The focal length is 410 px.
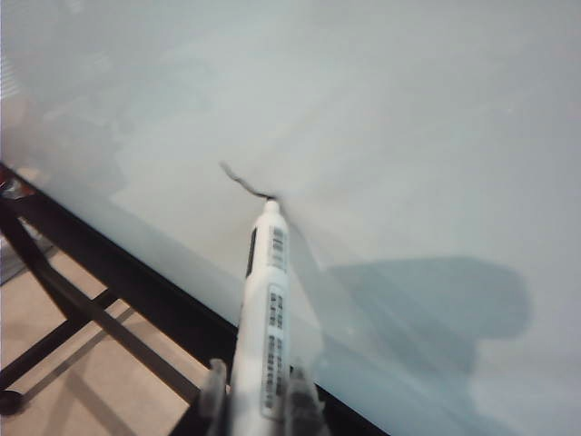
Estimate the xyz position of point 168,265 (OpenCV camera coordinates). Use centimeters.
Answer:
(-11.6, 4.5, 37.7)

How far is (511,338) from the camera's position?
0.535 feet

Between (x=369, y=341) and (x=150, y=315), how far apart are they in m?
0.223

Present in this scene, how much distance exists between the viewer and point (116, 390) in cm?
108.3

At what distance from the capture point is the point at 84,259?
432 millimetres

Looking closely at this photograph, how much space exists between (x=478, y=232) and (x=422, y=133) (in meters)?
0.041

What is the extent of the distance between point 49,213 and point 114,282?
162 millimetres

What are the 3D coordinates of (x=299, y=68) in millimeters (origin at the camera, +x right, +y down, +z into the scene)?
(1, -58, 162)

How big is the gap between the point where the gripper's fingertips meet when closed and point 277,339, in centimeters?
1.3

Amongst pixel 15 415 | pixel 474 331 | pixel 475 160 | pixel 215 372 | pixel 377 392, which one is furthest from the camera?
pixel 15 415

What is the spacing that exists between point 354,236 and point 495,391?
0.092 m

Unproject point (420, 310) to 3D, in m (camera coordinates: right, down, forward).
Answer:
(0.057, 0.043, 0.189)

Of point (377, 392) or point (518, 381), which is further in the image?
point (377, 392)

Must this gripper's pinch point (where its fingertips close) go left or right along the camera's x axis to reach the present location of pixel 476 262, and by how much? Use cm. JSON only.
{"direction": "right", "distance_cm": 7.7}

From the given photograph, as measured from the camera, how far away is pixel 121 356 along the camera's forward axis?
45.76 inches

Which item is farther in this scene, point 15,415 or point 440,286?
point 15,415

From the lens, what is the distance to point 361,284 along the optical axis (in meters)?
0.208

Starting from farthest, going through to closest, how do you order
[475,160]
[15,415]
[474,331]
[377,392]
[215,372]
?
[15,415]
[377,392]
[474,331]
[475,160]
[215,372]

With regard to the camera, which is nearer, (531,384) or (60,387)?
(531,384)

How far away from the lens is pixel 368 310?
215 millimetres

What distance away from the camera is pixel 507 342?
0.166 m

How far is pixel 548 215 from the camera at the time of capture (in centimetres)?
12.9

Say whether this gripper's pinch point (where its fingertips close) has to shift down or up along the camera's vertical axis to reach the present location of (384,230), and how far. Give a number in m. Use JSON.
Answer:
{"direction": "up", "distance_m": 0.031}

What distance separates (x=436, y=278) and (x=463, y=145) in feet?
0.203

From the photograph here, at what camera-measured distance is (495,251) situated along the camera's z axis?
0.484 feet

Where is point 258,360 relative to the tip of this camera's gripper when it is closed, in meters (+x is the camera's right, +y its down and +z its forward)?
(0.000, -0.003, 0.004)

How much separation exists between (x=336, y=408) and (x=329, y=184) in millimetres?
181
